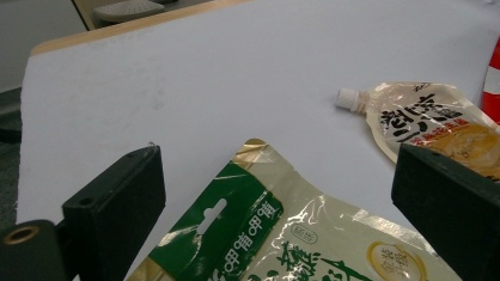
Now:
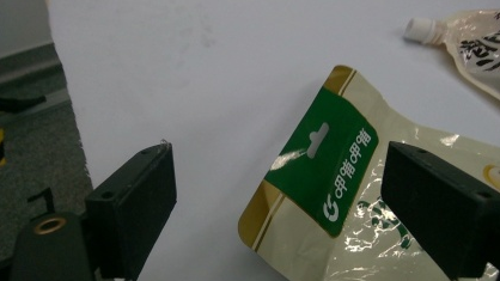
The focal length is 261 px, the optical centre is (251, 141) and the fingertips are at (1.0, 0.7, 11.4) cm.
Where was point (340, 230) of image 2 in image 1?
out of view
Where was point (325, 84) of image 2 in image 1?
[234, 158]
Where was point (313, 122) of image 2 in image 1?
[210, 199]
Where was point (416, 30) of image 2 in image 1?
[343, 100]
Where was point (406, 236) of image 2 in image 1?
out of view
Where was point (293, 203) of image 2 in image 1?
out of view
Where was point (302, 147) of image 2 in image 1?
[193, 224]
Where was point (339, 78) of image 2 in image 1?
[248, 152]
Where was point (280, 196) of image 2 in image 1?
[160, 274]
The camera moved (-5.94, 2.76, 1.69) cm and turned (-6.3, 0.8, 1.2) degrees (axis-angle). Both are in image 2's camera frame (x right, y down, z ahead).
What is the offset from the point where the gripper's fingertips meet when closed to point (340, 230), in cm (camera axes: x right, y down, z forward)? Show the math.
In image 1: out of view, so can't triangulate
Estimated depth ≈ 13.1 cm
Right of the camera = (x − centre x) × depth ÷ focal length = (340 − 251) × 13.1 ÷ 261 = 4.5 cm
Down from the camera = (y − centre y) × depth ÷ focal length = (230 − 141) × 13.1 ÷ 261 = 4.5 cm
Offset = (right, down, depth) − fingertips = (4.5, 4.5, 13.1) − (1.0, 0.7, 11.4) = (3.5, 3.8, 1.7) cm
Would the fingertips close on that exact spot? no
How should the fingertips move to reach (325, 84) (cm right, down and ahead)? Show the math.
In image 1: (234, 158)
Lens distortion: small
With the camera's turn undone = (234, 158) rotated by (6.3, -0.8, -1.2) degrees = (230, 130)
Shift in x = 230 − 325 = -95 px
Pixels from centre = 230 − 251 = -21 px
Depth = (focal length × move right − pixels from centre × move ahead) ÷ shift = (261 × (-5.94) − (-21) × 1.69) ÷ (-95) = (-1550.34 − (-35.49)) ÷ (-95) = -1514.85 ÷ (-95) = 15.9 cm
Right of the camera = (x − centre x) × depth ÷ focal length = (325 − 251) × 15.9 ÷ 261 = 4.5 cm
Down from the camera = (y − centre y) × depth ÷ focal length = (84 − 141) × 15.9 ÷ 261 = -3.5 cm
Offset = (right, down, depth) − fingertips = (4.5, -3.5, 15.9) − (1.0, 0.7, 11.4) = (3.5, -4.2, 4.5) cm
Would the fingertips close on that exact spot? no
